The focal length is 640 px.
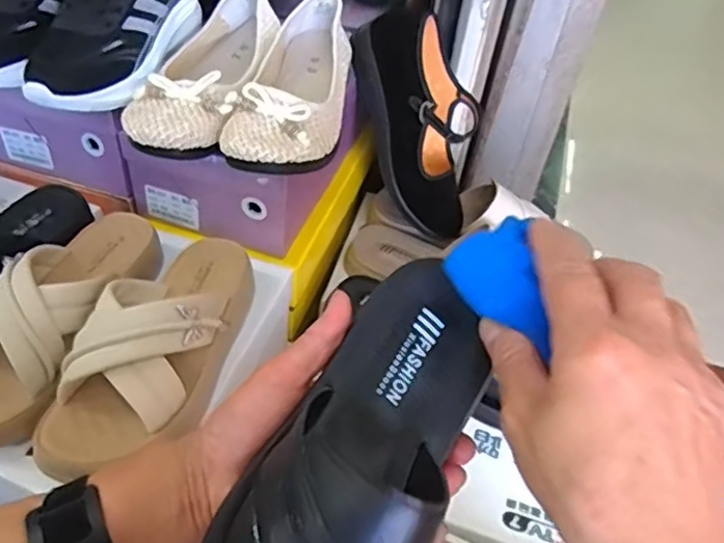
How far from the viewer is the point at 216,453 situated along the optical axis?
1.020 ft

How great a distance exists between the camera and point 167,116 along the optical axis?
1.703 feet

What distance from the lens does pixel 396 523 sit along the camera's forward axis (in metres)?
0.237

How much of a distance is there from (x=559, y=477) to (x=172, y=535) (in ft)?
0.592

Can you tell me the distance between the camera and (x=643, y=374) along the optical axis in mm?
248

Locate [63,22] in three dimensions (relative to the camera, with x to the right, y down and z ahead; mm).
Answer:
(-265, -223, 537)

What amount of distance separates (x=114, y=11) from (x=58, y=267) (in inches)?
9.16

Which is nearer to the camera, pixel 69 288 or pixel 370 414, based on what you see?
pixel 370 414

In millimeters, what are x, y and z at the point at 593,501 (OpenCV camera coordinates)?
(78, 80, 235)

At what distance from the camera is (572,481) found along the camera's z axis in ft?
0.788

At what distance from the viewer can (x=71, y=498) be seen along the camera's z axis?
0.295m

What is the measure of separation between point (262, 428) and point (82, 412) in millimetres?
201

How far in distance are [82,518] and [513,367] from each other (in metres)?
0.212

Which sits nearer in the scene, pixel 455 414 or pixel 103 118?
pixel 455 414

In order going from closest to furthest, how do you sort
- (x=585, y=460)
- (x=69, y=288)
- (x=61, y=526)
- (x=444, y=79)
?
(x=585, y=460)
(x=61, y=526)
(x=69, y=288)
(x=444, y=79)

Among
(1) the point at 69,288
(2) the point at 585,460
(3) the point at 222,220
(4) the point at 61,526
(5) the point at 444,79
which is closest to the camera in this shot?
(2) the point at 585,460

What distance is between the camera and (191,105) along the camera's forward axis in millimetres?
535

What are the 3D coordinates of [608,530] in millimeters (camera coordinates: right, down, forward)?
(82, 88, 230)

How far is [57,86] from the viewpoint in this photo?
518 mm

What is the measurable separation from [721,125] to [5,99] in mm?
2275

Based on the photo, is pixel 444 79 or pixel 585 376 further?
pixel 444 79

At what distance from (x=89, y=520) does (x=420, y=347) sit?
0.182m

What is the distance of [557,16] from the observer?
0.877 m
